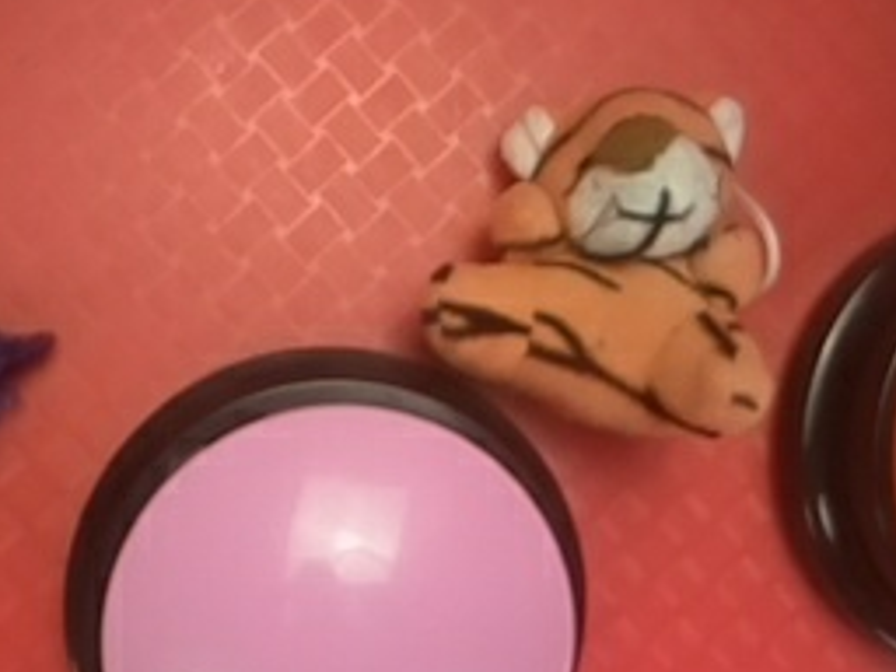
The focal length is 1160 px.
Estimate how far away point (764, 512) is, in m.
0.211
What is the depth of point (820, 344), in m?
0.201
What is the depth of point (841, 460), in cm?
19.6
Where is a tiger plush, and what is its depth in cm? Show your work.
Pixel: (603, 309)
Edge pixels: (598, 99), (598, 425)
Size in the image = 425 − 99 = 326 px
Actual size ≈ 5.1 cm
Depth = focal length × actual size / size in the image = 1160 × 5.1 / 326 = 18.1 cm
